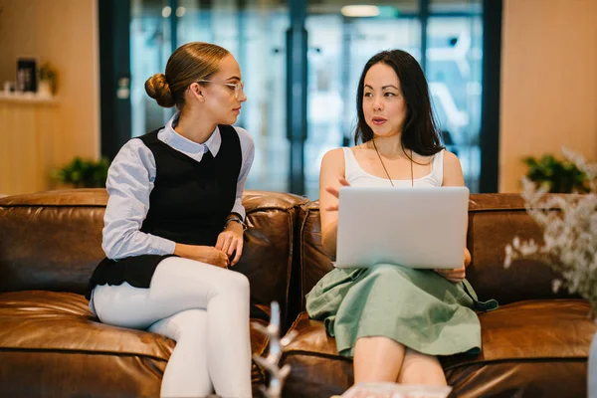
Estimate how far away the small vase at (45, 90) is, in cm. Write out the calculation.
Endpoints: (44, 80), (44, 98)
Physical size ≈ 11.1 cm
Size in pixels = 98 - 80 = 18 px
Focal length ≈ 1140 px
Depth = focal length × physical size / size in pixels = 1140 × 11.1 / 18 = 703.0 cm
